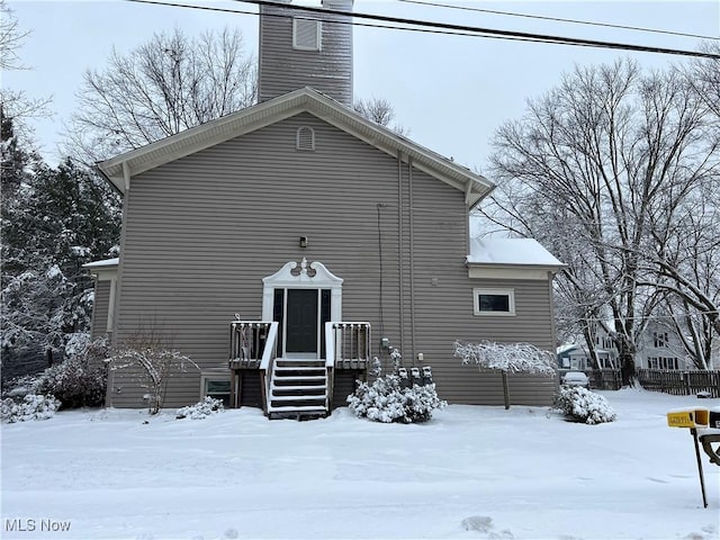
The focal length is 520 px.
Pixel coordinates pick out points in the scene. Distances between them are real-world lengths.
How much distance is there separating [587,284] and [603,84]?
29.6 ft

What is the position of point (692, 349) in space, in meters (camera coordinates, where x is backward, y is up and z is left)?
(-26.27, -4.03, -16.89)

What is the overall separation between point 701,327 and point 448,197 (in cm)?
1741

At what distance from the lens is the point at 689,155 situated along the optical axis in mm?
20938

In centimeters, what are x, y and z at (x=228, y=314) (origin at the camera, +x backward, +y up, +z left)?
(-1140, -98, 289)

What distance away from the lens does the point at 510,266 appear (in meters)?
12.1

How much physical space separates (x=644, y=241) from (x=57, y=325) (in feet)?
74.3

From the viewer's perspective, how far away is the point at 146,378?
429 inches

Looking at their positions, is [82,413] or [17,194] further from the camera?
[17,194]

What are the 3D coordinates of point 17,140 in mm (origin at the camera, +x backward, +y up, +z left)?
(-17156, 4312, 11368)

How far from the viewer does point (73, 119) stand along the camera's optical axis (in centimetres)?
2269

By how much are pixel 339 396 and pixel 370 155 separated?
225 inches

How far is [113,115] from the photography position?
23000 mm

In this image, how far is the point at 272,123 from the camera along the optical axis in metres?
12.3

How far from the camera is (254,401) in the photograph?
11.3m

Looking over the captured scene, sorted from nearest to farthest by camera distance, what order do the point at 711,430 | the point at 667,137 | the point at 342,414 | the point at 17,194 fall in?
the point at 711,430, the point at 342,414, the point at 17,194, the point at 667,137

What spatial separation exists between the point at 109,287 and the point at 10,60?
532cm

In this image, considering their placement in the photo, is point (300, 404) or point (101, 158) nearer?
point (300, 404)

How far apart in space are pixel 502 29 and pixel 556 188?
18.6 metres

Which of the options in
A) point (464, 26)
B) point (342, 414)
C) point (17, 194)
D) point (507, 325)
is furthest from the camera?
point (17, 194)

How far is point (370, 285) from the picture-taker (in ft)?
39.2

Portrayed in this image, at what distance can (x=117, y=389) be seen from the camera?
10.8m
